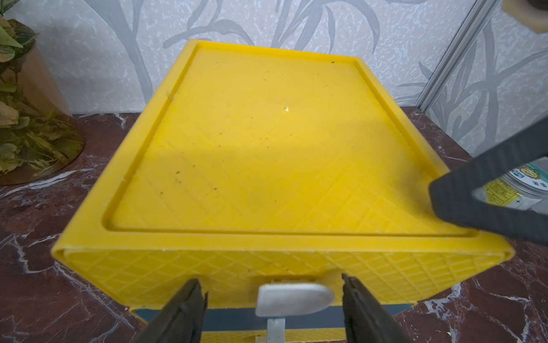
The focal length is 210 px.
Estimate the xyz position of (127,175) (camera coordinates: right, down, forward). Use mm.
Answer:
(-66, 2, 97)

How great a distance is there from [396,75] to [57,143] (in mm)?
811

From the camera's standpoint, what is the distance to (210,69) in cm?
18.1

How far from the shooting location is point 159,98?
13.8 cm

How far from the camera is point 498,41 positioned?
51.8 centimetres

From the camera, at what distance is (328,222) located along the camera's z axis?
0.320ft

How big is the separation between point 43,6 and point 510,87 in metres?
0.977

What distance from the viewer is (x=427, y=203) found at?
0.113 meters

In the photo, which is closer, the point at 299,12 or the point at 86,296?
the point at 86,296

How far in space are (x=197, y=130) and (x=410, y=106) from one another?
737mm

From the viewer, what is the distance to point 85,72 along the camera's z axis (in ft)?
1.472

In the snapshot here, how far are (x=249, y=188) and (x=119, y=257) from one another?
5.6 centimetres

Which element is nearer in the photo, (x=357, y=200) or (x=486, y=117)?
(x=357, y=200)

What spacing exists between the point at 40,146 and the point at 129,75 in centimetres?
21.4

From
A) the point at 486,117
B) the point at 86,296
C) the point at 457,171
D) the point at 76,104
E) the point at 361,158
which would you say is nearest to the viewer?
the point at 457,171

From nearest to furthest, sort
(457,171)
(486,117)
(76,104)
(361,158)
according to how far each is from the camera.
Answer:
(457,171) < (361,158) < (76,104) < (486,117)

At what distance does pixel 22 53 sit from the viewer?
0.905 feet

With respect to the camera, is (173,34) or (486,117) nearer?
(173,34)

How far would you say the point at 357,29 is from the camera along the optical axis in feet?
1.706

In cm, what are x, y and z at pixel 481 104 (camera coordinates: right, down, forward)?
(54.5, -16.6, 56.6)

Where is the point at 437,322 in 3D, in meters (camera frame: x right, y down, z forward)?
(0.213, 0.182, 0.285)

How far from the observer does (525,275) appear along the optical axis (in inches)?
13.53

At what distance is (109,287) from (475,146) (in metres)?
0.804
